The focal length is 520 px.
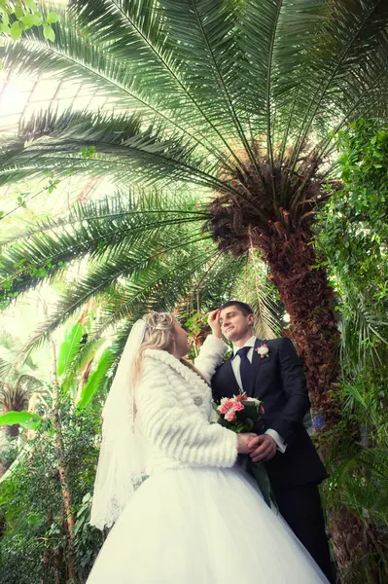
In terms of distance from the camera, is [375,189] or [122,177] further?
[122,177]

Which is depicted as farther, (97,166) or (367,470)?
(97,166)

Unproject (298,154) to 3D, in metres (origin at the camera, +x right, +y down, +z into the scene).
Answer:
(1.12, -1.47, 5.62)

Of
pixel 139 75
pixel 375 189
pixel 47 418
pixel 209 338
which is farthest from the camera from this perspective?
pixel 47 418

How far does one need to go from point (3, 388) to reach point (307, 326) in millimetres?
11641

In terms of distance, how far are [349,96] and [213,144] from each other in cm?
153

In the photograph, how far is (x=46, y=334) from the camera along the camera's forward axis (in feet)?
22.8

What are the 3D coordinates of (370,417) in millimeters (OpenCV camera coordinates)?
(1410, 995, 4176)

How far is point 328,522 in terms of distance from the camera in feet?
16.6

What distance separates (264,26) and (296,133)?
166cm

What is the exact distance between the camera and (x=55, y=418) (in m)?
7.29

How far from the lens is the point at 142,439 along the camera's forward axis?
3.10 m

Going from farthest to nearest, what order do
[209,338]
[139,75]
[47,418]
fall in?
[47,418], [139,75], [209,338]

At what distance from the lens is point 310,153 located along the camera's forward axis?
5621 mm

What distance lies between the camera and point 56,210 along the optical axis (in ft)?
44.1

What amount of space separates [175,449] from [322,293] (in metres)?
3.11

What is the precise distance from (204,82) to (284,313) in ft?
13.7

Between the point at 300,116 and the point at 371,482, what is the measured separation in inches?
146

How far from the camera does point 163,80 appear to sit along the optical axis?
5.31 m

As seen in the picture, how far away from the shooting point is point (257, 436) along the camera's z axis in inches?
120

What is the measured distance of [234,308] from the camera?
4000 mm

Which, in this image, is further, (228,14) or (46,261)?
(46,261)

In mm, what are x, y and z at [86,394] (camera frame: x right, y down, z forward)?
(-1857, 1765, 9016)
